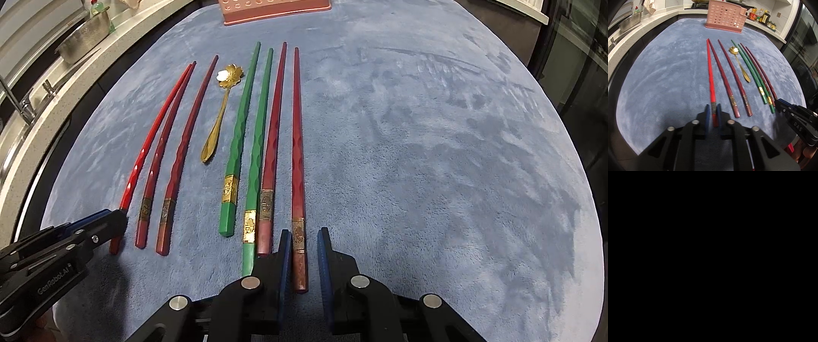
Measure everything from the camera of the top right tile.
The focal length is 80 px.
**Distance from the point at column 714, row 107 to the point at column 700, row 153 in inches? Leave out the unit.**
3.1

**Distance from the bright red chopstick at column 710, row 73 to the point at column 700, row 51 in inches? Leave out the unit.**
3.1

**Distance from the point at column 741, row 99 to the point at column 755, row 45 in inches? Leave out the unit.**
11.2

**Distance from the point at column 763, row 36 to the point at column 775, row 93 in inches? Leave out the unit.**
21.2

